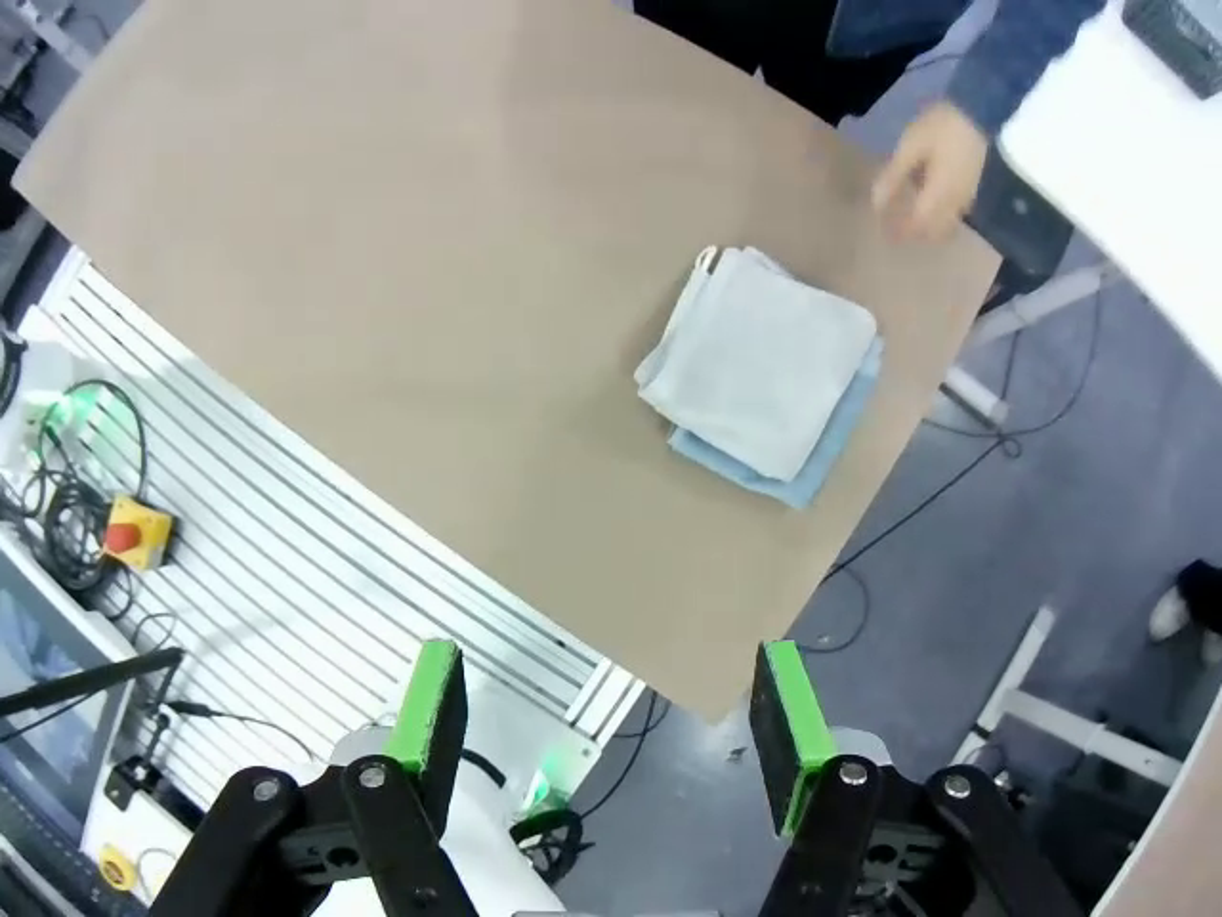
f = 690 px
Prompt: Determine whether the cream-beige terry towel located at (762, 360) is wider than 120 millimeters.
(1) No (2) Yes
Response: 2

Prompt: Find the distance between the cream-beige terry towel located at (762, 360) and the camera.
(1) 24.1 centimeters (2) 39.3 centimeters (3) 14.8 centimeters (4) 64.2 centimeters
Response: 4

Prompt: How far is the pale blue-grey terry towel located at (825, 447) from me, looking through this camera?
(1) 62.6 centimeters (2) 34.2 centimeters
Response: 1

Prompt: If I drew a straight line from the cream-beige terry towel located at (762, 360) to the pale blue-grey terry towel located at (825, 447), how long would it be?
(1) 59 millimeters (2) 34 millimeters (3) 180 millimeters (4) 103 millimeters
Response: 4

